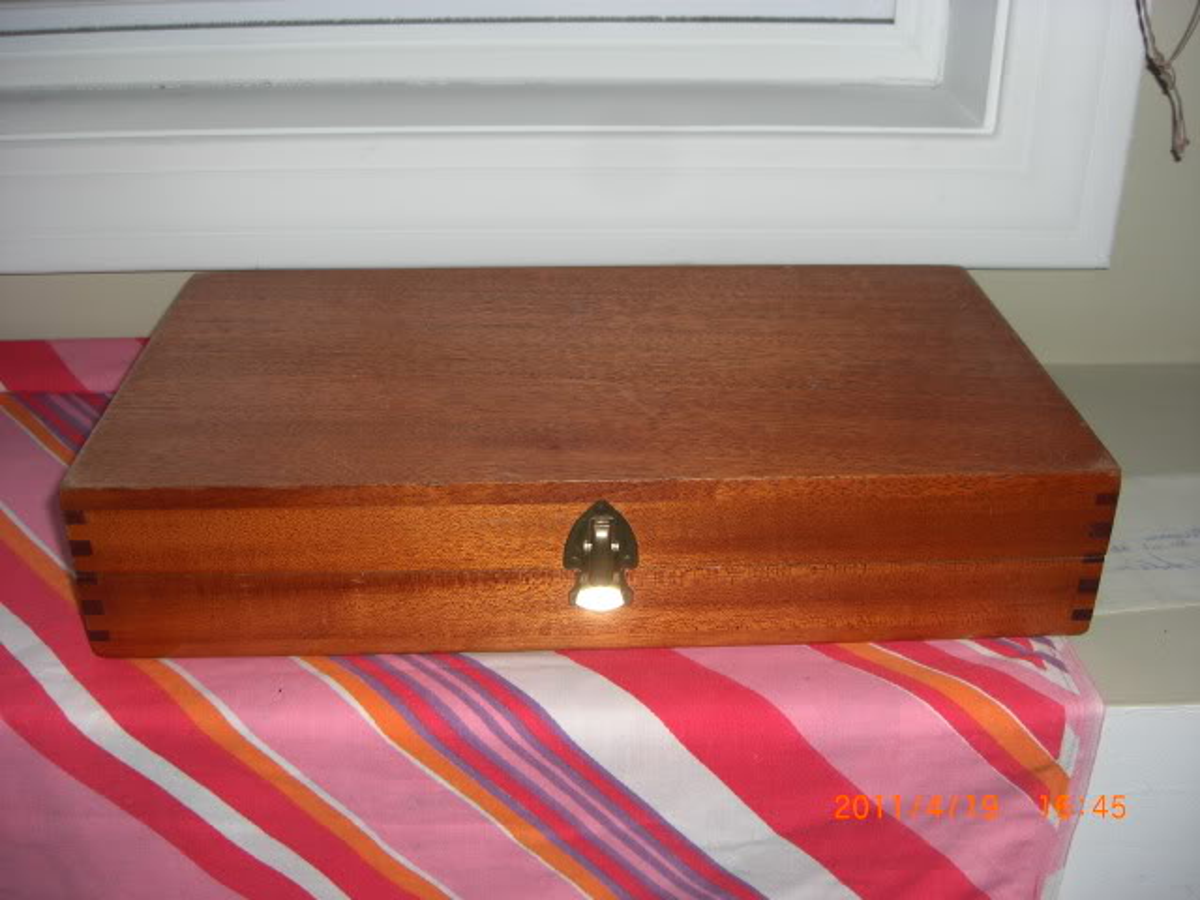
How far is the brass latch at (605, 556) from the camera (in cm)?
49.3
